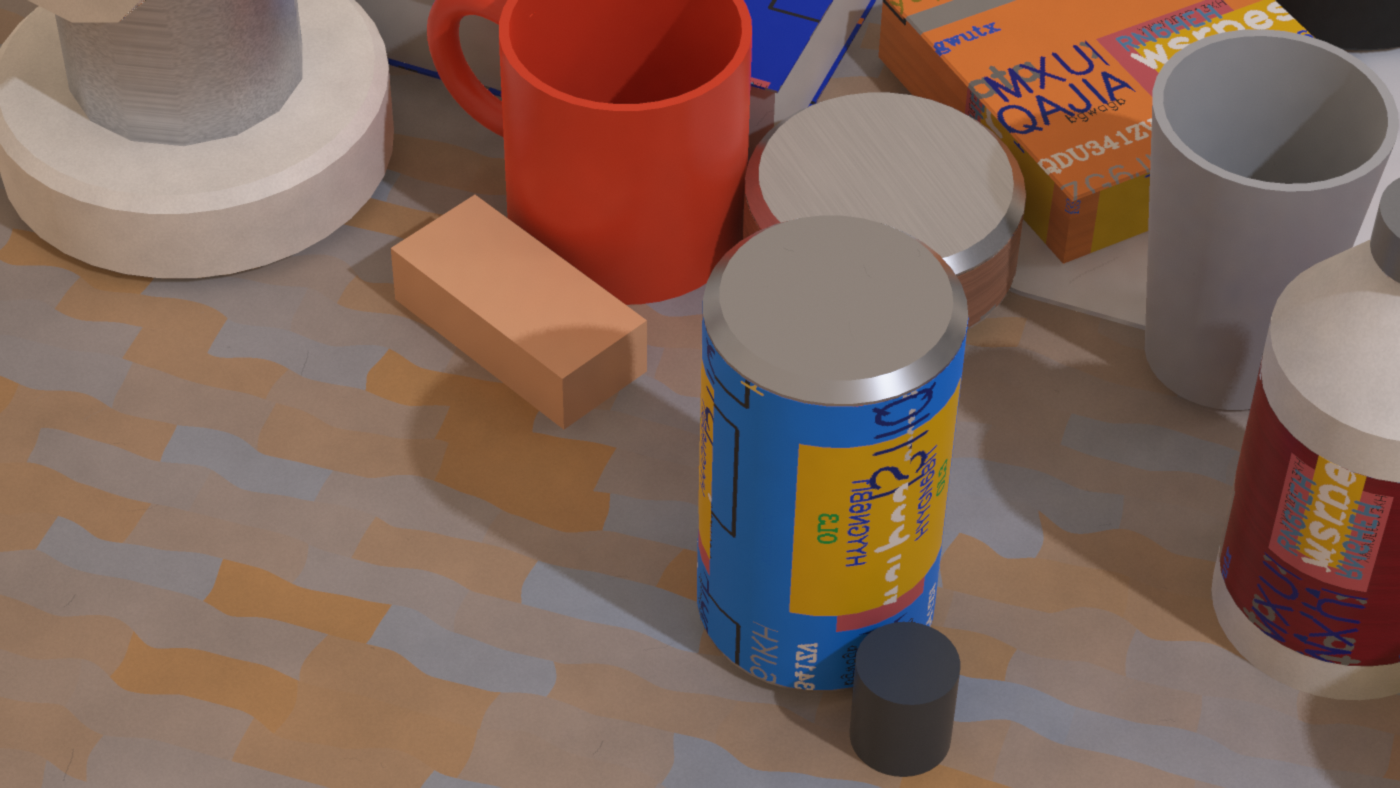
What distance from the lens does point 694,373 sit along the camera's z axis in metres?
0.862

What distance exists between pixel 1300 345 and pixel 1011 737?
13.4cm

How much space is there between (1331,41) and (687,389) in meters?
0.264

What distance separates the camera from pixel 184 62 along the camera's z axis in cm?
85.3

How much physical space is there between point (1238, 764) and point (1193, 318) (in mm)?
135

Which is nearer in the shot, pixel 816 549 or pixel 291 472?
pixel 816 549

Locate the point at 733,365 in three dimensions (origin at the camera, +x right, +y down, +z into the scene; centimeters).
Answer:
(0.8, -0.7, 70.0)

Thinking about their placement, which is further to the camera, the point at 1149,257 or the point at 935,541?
the point at 1149,257

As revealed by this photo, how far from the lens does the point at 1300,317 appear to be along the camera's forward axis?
723 mm

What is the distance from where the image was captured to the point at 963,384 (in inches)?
33.86

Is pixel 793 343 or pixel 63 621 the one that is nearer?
pixel 793 343

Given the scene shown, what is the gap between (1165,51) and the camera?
3.020 ft

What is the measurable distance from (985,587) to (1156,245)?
0.111 metres

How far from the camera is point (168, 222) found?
0.864m

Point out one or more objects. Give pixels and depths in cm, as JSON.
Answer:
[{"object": "can", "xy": [824, 443], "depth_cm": 70.3}, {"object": "cylinder", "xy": [904, 698], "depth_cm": 74.0}]

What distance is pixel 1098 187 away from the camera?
2.874ft

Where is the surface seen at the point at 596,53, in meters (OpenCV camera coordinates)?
(-0.032, -0.106, 0.899)

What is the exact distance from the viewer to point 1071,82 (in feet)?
2.984
